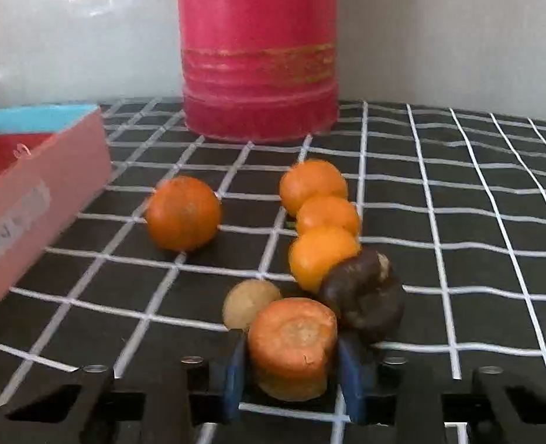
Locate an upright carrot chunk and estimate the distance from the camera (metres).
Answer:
[291, 347], 0.121 metres

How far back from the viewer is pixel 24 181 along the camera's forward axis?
0.697 feet

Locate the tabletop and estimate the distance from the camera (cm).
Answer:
[527,241], 22.9 cm

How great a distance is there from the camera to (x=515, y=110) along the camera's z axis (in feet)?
1.393

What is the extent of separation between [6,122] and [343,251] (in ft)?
0.964

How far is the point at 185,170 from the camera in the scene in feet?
1.038

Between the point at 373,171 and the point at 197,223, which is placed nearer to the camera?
the point at 197,223

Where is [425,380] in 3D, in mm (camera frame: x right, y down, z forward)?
(31, 32, 82)

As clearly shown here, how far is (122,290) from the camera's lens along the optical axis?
20.7 centimetres

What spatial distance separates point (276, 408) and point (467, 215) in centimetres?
17.4

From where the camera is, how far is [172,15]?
17.77 inches

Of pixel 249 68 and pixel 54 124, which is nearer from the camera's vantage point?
pixel 54 124

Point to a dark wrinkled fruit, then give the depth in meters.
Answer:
[366,293], 0.166 meters

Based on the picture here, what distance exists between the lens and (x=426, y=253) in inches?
8.79

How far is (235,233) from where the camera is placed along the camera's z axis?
0.802ft

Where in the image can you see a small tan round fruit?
[247, 303]

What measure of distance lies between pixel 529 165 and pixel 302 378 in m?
0.297

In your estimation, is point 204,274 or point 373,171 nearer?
point 204,274

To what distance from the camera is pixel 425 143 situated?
0.347 m

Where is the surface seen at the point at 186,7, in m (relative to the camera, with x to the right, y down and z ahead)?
(-0.072, -0.176, 0.324)
